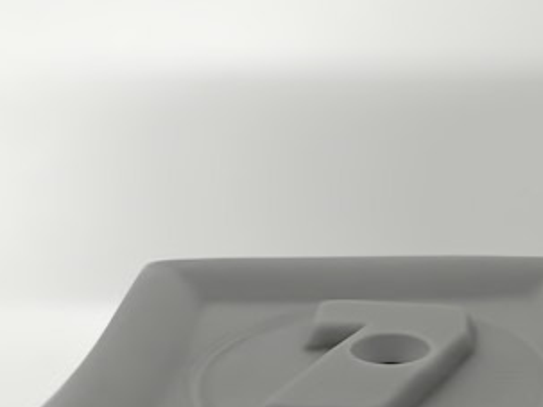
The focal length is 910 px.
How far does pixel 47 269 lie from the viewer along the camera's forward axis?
19.1 centimetres

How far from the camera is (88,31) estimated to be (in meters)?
0.181

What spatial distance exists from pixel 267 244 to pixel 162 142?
2.8 centimetres

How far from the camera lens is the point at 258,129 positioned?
180mm

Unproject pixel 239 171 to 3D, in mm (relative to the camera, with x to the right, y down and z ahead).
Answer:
(-6, -6, 182)

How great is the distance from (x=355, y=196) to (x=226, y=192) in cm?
2.5

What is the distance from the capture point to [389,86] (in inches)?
6.87

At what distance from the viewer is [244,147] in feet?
0.593

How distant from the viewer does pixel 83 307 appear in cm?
19.2

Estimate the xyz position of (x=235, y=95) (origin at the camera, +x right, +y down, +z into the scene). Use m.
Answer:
(-0.007, -0.020, 0.179)

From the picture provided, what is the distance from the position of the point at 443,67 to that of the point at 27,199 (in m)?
0.086

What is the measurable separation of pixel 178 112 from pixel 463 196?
5.7cm

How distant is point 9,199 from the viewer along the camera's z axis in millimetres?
189

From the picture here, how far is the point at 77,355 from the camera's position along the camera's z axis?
19.4 centimetres

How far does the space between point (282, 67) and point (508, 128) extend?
45 mm

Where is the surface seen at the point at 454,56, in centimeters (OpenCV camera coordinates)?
(3.4, -2.8, 17.2)

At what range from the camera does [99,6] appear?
179 mm

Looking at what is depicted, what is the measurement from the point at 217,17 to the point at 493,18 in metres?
0.051
